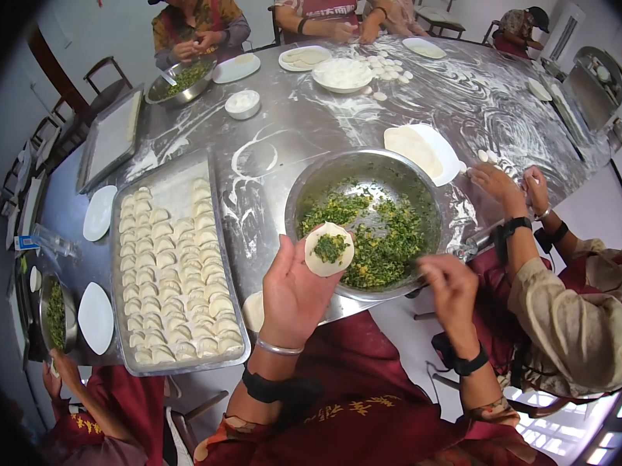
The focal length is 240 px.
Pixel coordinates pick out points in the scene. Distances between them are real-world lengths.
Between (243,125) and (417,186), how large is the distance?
47.7cm

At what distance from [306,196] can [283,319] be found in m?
0.255

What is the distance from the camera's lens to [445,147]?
0.501 metres

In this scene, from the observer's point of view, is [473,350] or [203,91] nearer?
[473,350]

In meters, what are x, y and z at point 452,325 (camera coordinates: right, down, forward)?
(0.182, 0.123, 0.254)

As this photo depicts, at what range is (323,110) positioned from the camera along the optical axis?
0.595 meters

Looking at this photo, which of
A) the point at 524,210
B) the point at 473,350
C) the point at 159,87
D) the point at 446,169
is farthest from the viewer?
the point at 159,87

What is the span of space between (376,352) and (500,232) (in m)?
0.361

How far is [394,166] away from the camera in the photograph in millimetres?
442

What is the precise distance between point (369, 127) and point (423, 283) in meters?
0.422

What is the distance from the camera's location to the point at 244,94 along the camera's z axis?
58.2 cm

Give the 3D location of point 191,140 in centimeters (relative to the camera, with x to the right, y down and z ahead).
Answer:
(-35.3, -26.8, 59.9)

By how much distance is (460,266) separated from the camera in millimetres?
268

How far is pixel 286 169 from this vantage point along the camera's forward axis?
20.98 inches

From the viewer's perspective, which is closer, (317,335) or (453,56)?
(317,335)

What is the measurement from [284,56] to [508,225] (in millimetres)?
874

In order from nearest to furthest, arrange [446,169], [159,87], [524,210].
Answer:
[524,210] → [446,169] → [159,87]

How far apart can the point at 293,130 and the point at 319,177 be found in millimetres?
207

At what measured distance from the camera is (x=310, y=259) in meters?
0.313

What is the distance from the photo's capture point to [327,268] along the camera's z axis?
30.6cm

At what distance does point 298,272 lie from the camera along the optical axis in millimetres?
301

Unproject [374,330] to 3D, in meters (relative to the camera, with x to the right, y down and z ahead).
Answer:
(0.143, 0.226, 0.501)

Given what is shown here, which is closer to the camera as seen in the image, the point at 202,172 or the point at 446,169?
the point at 446,169
